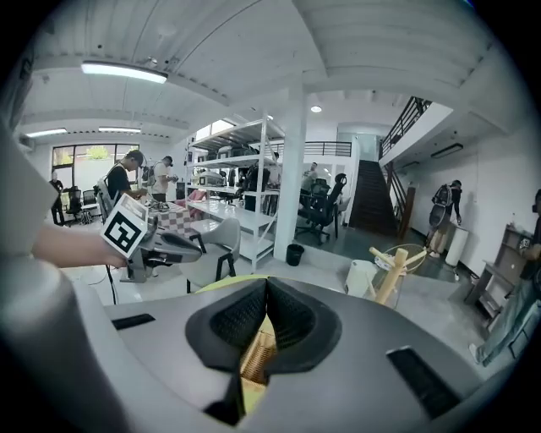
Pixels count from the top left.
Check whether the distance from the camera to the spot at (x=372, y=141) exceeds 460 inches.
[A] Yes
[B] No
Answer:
B
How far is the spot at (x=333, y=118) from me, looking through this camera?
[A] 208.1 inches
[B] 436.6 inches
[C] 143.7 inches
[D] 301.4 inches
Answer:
A
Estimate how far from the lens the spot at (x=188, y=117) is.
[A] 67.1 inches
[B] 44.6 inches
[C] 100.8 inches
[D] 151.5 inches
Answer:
C
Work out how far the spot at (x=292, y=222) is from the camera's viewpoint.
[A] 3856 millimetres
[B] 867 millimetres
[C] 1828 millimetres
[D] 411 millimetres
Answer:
C
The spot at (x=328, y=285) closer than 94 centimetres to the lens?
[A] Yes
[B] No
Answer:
B
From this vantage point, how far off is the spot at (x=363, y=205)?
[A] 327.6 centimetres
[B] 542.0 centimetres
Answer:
A
